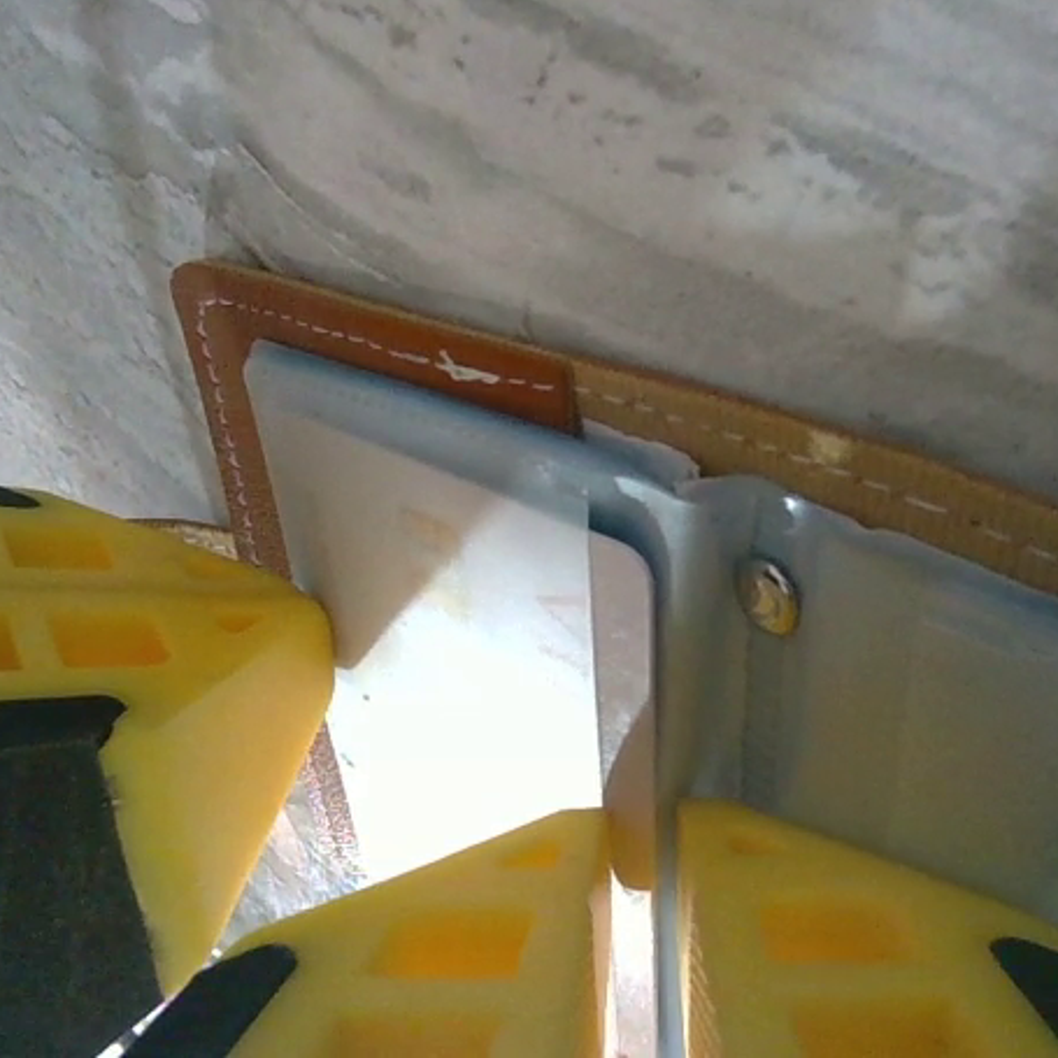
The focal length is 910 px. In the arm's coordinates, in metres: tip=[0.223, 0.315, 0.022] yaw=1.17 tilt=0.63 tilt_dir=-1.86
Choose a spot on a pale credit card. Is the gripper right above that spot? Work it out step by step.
Pale credit card: at (631, 640)
Where the gripper would land: (643, 844)
Offset right in the image ≈ 0.001 m
Offset up in the image ≈ 0.028 m
Image right, in the arm's axes = (cos(yaw), sin(yaw)) = (cos(1.17), sin(1.17)) = (0.390, 0.921)
Image up, in the arm's axes = (-sin(yaw), cos(yaw)) = (-0.921, 0.390)
Move = offset right × image right + offset up × image up = 0.001 × (0.390, 0.921) + 0.028 × (-0.921, 0.390) = (-0.025, 0.012) m
Target = tip + move = (0.223, 0.315) + (-0.025, 0.012) = (0.198, 0.327) m
Distance to move = √((-0.025)² + 0.012²) = 0.028 m
Lined up (within 0.02 m)? 0.028 ≥ 0.02, so no
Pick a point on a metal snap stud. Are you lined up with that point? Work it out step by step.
Metal snap stud: at (766, 596)
Where the gripper would land: (643, 844)
Offset right in the image ≈ 0.011 m
Offset up in the image ≈ 0.034 m
Image right, in the arm's axes = (cos(yaw), sin(yaw)) = (cos(1.17), sin(1.17)) = (0.390, 0.921)
Image up, in the arm's axes = (-sin(yaw), cos(yaw)) = (-0.921, 0.390)
Move = offset right × image right + offset up × image up = 0.011 × (0.390, 0.921) + 0.034 × (-0.921, 0.390) = (-0.027, 0.023) m
Target = tip + move = (0.223, 0.315) + (-0.027, 0.023) = (0.196, 0.338) m
Distance to move = √((-0.027)² + 0.023²) = 0.035 m
Lined up (within 0.02 m)? 0.035 ≥ 0.02, so no
